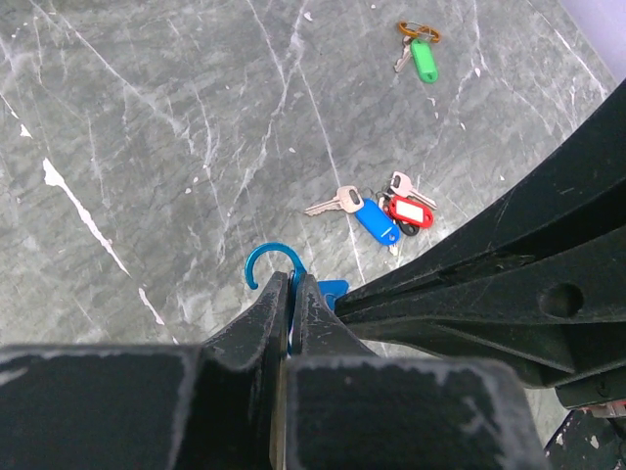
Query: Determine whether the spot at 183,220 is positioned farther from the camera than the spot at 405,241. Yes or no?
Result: No.
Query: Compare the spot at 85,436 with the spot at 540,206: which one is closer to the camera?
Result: The spot at 85,436.
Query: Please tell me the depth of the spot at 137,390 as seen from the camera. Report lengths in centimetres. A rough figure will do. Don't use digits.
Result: Three centimetres.
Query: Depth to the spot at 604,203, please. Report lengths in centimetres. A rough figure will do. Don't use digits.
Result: Nine centimetres.
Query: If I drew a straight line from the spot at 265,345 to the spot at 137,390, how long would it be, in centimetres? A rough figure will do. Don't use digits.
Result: Five centimetres.
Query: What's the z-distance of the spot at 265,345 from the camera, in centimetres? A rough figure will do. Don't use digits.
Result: Eight centimetres.
